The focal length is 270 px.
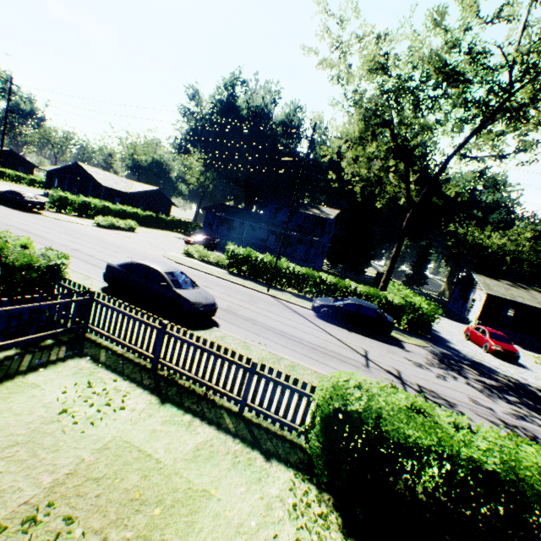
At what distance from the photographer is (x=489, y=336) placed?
2072 centimetres

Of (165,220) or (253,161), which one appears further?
(253,161)

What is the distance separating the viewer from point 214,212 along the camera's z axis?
44094 mm

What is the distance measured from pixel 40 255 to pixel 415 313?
2138 cm

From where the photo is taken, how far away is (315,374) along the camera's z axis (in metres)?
8.90

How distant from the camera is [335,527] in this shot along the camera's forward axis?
165 inches

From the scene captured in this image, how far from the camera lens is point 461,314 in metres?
36.0

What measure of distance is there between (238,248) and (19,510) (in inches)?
824

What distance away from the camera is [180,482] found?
4.22 metres

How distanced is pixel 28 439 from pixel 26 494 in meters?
0.97

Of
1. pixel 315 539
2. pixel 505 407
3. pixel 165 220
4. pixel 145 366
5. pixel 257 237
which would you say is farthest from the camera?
pixel 165 220

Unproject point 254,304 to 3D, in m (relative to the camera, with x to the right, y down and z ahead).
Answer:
(-0.90, 1.97, 15.59)

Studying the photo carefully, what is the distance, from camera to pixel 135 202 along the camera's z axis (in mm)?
45188

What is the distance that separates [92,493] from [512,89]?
81.4ft

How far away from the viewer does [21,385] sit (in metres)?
5.22

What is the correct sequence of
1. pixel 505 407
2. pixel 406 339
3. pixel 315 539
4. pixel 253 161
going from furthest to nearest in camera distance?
pixel 253 161
pixel 406 339
pixel 505 407
pixel 315 539

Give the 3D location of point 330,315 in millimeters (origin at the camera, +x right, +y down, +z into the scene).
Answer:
(3663, 2779, 16625)

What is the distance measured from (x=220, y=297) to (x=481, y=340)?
20.5 meters

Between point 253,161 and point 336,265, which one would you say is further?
point 336,265

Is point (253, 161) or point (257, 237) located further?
point (253, 161)

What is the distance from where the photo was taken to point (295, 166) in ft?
173

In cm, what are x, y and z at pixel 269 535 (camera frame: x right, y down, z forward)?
(-2, 375, 382)

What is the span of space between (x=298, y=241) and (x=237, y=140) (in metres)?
25.7
